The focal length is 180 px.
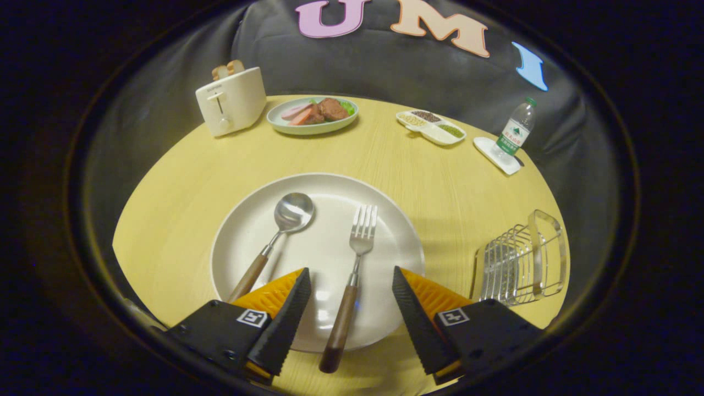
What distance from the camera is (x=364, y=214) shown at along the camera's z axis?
0.22 m

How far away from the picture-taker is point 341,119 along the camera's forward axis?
35.9 cm

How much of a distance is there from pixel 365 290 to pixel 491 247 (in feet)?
0.54

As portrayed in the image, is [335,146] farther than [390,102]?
No

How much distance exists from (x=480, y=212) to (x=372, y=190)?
19.9cm

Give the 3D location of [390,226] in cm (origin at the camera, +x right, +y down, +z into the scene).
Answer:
(4.3, 3.0, 21.3)

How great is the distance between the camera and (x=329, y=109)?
366mm

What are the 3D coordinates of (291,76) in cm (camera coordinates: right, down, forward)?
(-25.8, -59.7, 51.2)

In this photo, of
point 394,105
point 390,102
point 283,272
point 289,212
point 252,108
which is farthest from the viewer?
point 390,102

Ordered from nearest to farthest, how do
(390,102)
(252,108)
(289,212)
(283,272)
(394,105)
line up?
(283,272) → (289,212) → (252,108) → (394,105) → (390,102)

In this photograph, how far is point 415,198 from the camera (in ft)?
0.87

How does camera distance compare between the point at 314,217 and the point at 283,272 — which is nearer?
the point at 283,272

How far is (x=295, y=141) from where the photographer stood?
340mm

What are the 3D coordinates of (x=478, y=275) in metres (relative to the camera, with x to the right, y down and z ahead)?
(0.154, 0.100, 0.170)

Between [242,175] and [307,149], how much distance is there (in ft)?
0.44

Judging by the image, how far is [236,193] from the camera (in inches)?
9.87

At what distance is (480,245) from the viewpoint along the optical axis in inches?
8.61

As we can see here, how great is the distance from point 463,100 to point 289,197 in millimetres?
663

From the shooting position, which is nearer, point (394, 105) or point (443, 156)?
point (443, 156)

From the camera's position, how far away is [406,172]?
29.8 cm

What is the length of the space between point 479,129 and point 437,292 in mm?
650

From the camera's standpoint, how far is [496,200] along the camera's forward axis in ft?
0.90

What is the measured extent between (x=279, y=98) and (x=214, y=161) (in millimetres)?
423
